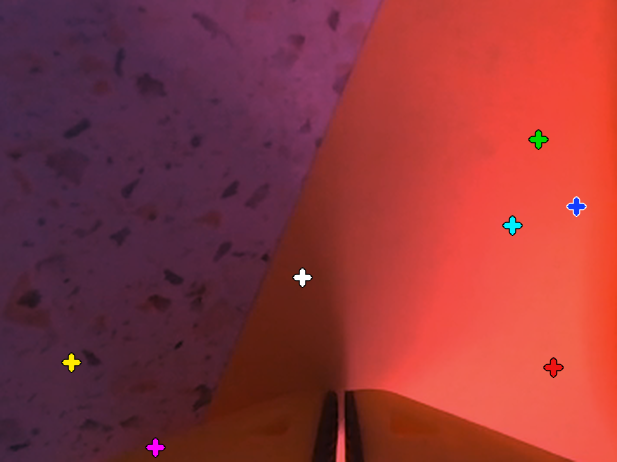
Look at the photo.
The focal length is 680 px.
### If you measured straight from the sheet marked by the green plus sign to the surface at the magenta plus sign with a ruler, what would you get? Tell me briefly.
Straight line: 5.9 cm.

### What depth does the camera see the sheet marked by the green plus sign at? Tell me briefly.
Somewhere near 8.7 cm.

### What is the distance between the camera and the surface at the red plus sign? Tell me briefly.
It's roughly 11.7 cm from the lens.

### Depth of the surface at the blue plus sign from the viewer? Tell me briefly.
About 9.7 cm from the camera.

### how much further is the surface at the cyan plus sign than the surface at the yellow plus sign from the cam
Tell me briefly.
Around 2.2 cm deeper.

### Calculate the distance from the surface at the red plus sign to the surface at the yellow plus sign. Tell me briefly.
The distance is about 8.1 cm.

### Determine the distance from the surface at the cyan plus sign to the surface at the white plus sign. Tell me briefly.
roughly 3.2 cm

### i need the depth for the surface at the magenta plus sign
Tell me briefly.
Depth: 7.4 cm.

